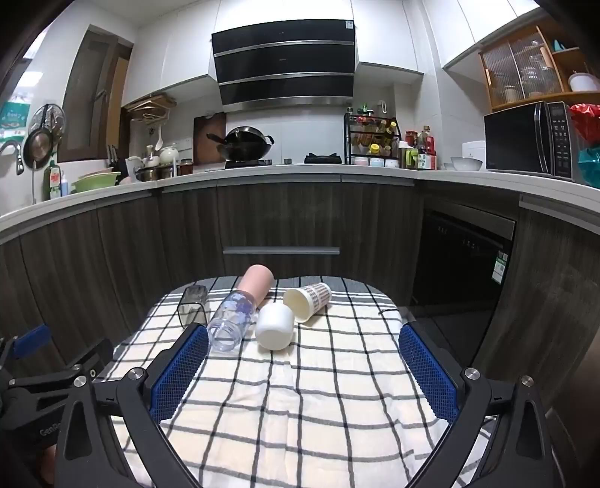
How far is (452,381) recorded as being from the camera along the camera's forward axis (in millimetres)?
62

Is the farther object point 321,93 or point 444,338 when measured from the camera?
point 321,93

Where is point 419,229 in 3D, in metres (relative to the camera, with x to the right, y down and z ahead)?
(0.567, -0.145, 1.011)

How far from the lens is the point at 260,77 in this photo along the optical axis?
1110 millimetres

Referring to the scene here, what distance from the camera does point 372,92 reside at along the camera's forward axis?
4.064 feet

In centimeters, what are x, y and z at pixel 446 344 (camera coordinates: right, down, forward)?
(56.2, 33.3, 73.1)

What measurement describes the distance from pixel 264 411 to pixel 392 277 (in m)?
1.02

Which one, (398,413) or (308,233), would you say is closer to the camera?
(398,413)

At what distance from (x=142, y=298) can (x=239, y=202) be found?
0.71m

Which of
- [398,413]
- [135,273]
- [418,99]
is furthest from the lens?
[418,99]

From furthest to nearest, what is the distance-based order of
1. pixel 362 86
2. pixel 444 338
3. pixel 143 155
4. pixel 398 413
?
pixel 143 155 → pixel 362 86 → pixel 444 338 → pixel 398 413

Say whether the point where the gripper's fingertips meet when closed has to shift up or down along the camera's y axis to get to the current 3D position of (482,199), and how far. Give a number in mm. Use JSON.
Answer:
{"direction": "up", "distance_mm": 216}

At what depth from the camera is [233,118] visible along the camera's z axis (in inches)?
55.08

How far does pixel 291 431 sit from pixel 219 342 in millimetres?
198

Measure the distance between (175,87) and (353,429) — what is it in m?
1.82

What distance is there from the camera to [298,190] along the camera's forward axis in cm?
101.8

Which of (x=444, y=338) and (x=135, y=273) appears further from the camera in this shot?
(x=135, y=273)

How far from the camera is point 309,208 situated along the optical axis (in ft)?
3.43

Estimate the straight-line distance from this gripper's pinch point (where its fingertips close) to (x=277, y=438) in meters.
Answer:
0.20

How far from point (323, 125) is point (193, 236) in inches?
43.72

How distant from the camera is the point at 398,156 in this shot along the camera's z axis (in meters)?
1.23

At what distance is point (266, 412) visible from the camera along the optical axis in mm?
253

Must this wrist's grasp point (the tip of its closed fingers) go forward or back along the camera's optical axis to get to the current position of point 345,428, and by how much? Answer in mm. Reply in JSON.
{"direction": "forward", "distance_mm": 98}

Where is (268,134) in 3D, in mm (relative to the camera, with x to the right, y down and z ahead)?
(-240, -874, 1434)

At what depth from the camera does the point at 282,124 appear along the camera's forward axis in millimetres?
1406

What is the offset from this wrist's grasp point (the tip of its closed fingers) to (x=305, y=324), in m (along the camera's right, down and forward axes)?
(0.005, 0.096, 0.326)

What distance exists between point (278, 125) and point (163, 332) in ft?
4.87
